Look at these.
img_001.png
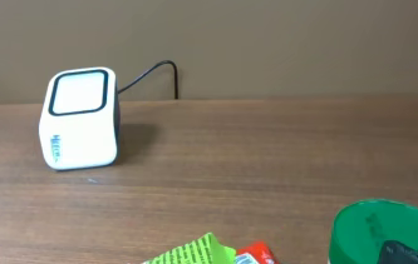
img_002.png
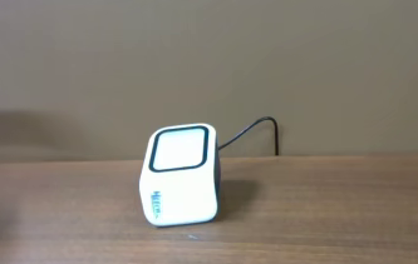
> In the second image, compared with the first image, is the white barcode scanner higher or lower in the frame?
Lower
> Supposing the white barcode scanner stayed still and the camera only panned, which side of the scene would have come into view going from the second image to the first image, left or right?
Right
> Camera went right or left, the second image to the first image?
Right
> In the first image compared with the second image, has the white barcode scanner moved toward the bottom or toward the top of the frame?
Toward the top
